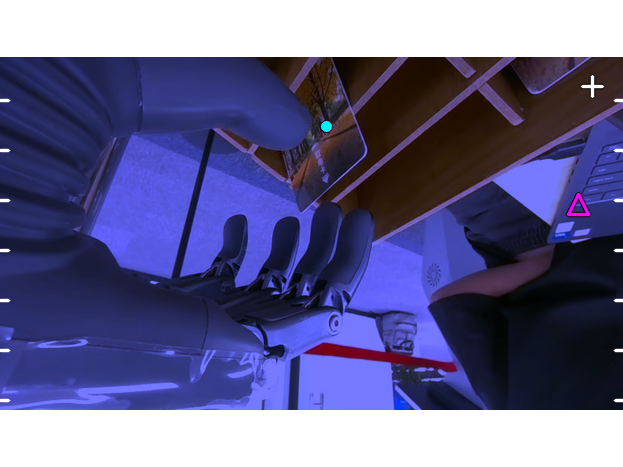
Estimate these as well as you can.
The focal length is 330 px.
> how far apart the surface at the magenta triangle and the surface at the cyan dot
37.1 centimeters
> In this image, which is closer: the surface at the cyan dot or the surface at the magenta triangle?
the surface at the cyan dot
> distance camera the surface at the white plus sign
10.6 centimeters
